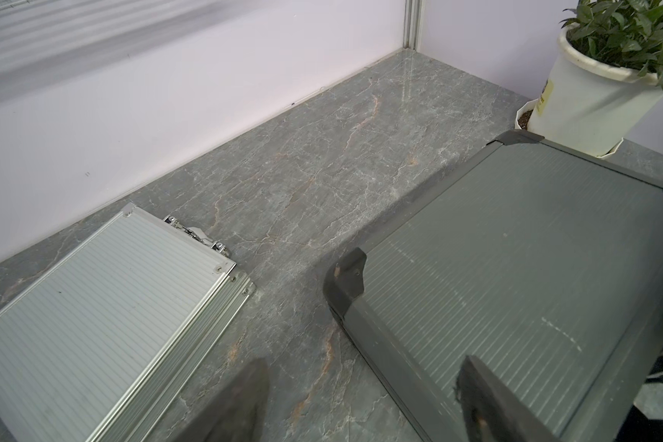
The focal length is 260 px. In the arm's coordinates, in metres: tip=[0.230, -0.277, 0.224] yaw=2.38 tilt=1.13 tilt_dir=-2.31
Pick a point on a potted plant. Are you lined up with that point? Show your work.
Potted plant: pixel (633, 45)
Where the gripper would land if lowered vertically: (367, 415)
Error right in the picture ≈ 0.314 m
Error up in the picture ≈ 0.312 m
Picture right, in the arm's axes = (cos(yaw), sin(yaw)) = (cos(2.38), sin(2.38)) = (-0.724, 0.690)
Picture up, in the arm's axes = (-sin(yaw), cos(yaw)) = (-0.690, -0.724)
Move = error right × picture right + error up × picture up = 0.314 × (-0.724, 0.690) + 0.312 × (-0.690, -0.724) = (-0.443, -0.009) m
New position = tip + move = (0.230, -0.277) + (-0.443, -0.009) = (-0.213, -0.286) m
Distance to move = √((-0.443)² + (-0.009)²) = 0.443 m
Lined up (within 0.02 m)? 0.443 ≥ 0.02, so no
